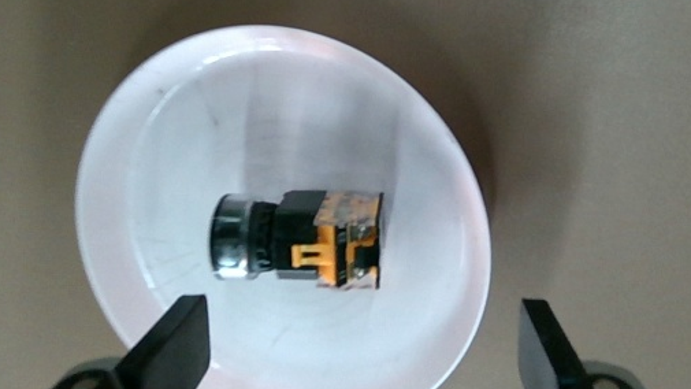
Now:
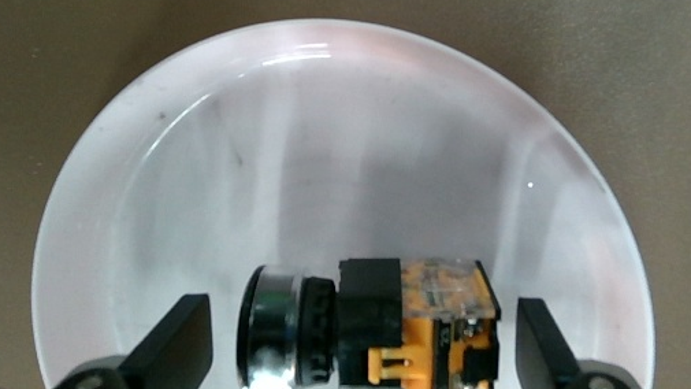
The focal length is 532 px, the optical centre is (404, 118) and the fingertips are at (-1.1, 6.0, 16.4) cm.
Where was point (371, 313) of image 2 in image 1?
[295, 223]
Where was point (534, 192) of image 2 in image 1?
[417, 144]
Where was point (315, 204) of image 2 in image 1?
[270, 152]
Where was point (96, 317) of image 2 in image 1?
[121, 234]
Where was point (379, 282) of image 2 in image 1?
[306, 205]
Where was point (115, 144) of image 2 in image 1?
[128, 111]
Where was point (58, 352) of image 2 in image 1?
[95, 255]
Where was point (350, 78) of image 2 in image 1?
[290, 65]
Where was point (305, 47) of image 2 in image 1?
[258, 43]
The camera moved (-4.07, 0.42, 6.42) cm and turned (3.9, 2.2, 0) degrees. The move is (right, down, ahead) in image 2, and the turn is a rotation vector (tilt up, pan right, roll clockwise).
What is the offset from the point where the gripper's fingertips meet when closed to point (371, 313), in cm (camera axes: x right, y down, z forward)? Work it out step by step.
Match in image 1: (295, 223)
Lens distortion: small
Corrected for the turn = (295, 223) rotated by (-3.9, -2.2, 0) degrees = (272, 262)
Shift in x = 272 − 371 = -99 px
Pixels from centre = 272 − 404 = -132 px
Depth = (focal length × move right − pixels from centre × move ahead) ÷ shift = (532 × (-4.07) − (-132) × 6.42) ÷ (-99) = (-2165.24 − (-847.44)) ÷ (-99) = -1317.8 ÷ (-99) = 13.3 cm
Right of the camera = (x − centre x) × depth ÷ focal length = (371 − 404) × 13.3 ÷ 532 = -0.8 cm
Down from the camera = (y − centre y) × depth ÷ focal length = (313 − 118) × 13.3 ÷ 532 = 4.9 cm
From the fingertips = (right, down, depth) − fingertips = (-0.8, 4.9, 13.3) − (-1.1, 6.0, 16.4) = (0.3, -1.1, -3.1) cm
If I closed now, would that point be between the fingertips? maybe
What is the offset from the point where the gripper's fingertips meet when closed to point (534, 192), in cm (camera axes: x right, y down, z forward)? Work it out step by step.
Match in image 1: (417, 144)
Lens distortion: small
Corrected for the turn = (417, 144) rotated by (-3.9, -2.2, 0) degrees = (397, 180)
Shift in x = 397 − 534 = -137 px
Pixels from centre = 397 − 404 = -7 px
Depth = (focal length × move right − pixels from centre × move ahead) ÷ shift = (532 × (-4.07) − (-7) × 6.42) ÷ (-137) = (-2165.24 − (-44.94)) ÷ (-137) = -2120.3 ÷ (-137) = 15.5 cm
Right of the camera = (x − centre x) × depth ÷ focal length = (534 − 404) × 15.5 ÷ 532 = 3.8 cm
Down from the camera = (y − centre y) × depth ÷ focal length = (192 − 118) × 15.5 ÷ 532 = 2.2 cm
From the fingertips = (right, down, depth) − fingertips = (3.8, 2.2, 15.5) − (-1.1, 6.0, 16.4) = (4.9, -3.8, -0.9) cm
If I closed now, would that point be between the fingertips? no
